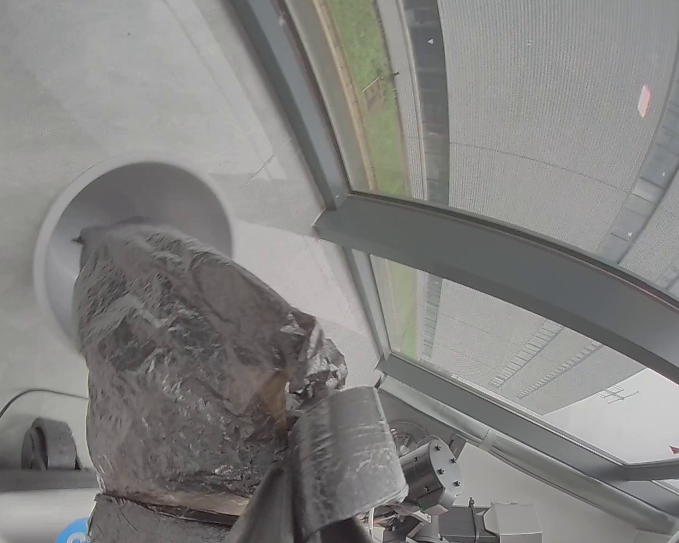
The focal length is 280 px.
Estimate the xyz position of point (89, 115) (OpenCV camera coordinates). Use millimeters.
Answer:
(-345, -246, 294)

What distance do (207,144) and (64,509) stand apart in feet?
2.12

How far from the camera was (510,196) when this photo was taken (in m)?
0.59

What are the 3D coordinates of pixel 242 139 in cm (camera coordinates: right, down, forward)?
(-19.0, -27.7, 54.6)

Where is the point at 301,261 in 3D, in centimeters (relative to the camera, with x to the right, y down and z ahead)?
(-11.3, -3.1, 85.1)

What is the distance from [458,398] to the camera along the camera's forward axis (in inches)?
72.70

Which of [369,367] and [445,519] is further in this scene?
[369,367]

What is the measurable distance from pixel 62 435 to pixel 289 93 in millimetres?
785

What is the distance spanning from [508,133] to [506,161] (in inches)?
2.51

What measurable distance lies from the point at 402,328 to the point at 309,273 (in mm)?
865

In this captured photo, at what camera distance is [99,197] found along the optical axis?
0.31 metres

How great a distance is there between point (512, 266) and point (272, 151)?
1.993 ft

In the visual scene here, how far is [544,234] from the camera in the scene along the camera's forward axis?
0.62 m

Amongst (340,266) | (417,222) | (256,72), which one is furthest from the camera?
(340,266)

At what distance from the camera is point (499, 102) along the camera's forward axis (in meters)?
0.45

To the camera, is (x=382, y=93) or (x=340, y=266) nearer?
(x=382, y=93)

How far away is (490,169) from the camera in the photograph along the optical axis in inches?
22.38

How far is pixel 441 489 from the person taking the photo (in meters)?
0.19

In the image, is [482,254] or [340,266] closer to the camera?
[482,254]

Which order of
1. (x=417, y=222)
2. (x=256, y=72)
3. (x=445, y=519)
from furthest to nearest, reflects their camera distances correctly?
(x=417, y=222) → (x=256, y=72) → (x=445, y=519)

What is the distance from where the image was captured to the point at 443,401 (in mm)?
1872

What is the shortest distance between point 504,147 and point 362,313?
3.324ft

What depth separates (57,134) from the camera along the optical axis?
26.2 cm
